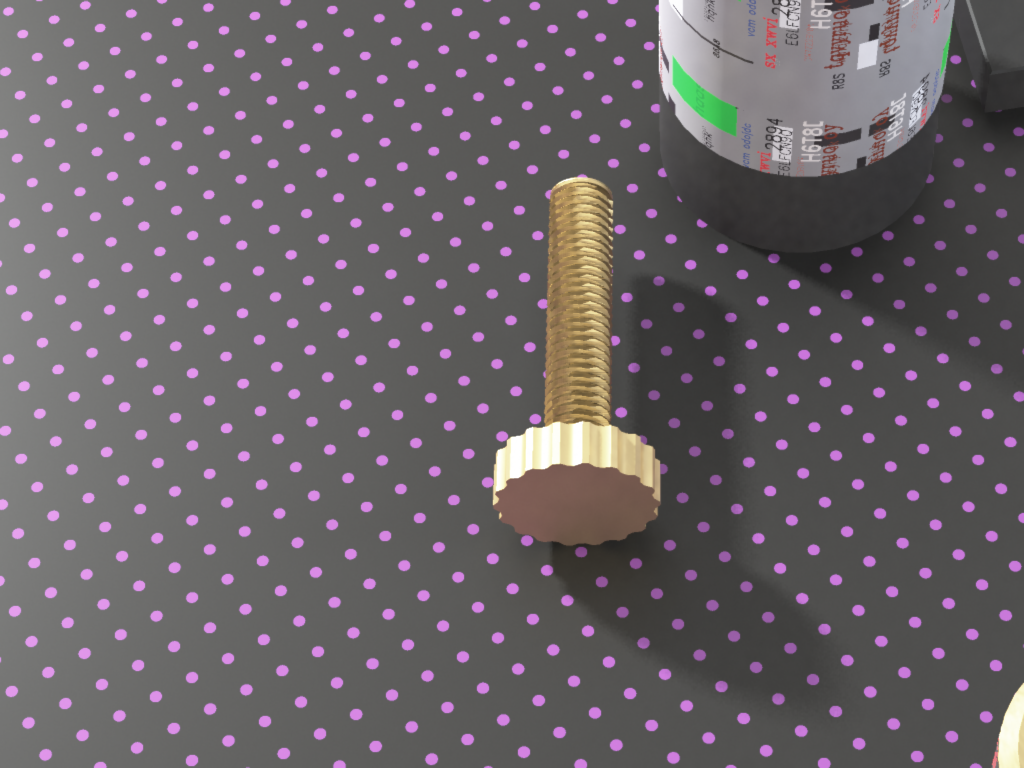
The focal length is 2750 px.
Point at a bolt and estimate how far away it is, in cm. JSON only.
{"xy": [578, 442], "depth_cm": 77.4}
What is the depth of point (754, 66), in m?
0.790
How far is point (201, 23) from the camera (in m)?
0.924
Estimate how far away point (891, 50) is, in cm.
78.7
